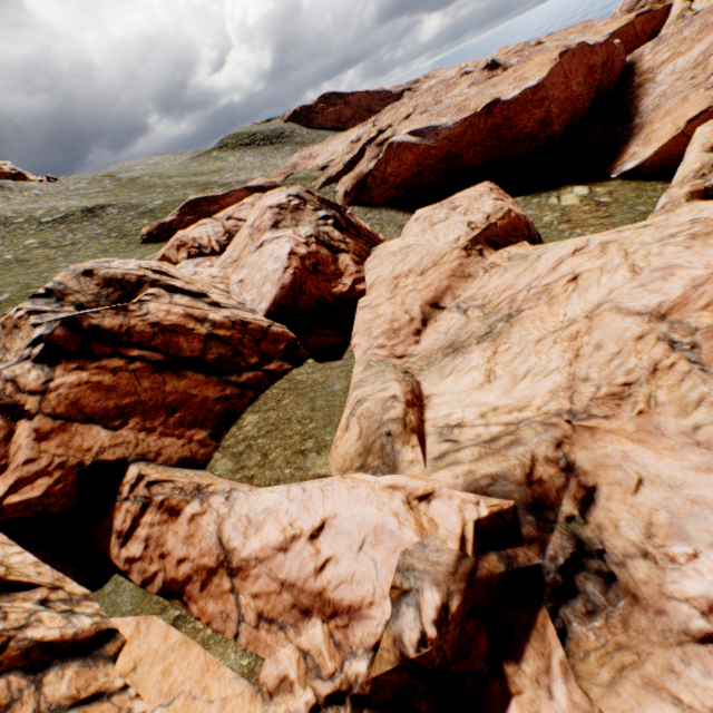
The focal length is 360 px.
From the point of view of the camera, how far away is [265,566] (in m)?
11.0

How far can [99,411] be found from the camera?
47.4 feet

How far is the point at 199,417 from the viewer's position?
53.3ft

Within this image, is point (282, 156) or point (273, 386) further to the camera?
point (282, 156)

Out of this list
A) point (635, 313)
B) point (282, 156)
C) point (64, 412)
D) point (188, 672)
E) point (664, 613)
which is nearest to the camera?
point (664, 613)

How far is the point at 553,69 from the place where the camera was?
35.6 meters

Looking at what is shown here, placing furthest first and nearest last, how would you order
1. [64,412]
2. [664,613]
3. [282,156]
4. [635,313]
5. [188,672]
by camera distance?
[282,156], [64,412], [635,313], [188,672], [664,613]

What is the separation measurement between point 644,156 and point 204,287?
38.9m

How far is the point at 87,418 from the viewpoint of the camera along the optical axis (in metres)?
14.1

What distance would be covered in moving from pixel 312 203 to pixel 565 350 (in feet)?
72.9

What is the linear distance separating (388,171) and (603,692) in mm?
38929

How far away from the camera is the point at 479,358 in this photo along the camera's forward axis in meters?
15.6

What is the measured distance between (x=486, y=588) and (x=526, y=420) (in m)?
5.35

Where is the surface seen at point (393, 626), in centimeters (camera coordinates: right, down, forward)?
(92, 665, 878)

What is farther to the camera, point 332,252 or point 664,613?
point 332,252

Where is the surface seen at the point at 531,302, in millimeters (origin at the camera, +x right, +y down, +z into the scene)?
(7737, -2382, 15719)

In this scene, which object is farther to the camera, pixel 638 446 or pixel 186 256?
pixel 186 256

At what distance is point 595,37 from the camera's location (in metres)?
54.6

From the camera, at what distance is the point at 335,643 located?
9.36 meters

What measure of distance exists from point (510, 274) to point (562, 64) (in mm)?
32873

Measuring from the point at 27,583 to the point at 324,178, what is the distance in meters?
45.0

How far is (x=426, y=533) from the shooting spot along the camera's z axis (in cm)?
986

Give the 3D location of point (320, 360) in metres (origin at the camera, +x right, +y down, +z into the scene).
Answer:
(-2.01, 0.22, 19.75)
